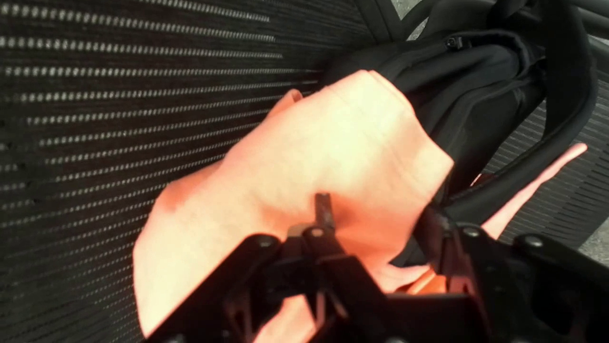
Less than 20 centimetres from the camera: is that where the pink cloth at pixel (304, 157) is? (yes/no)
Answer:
yes
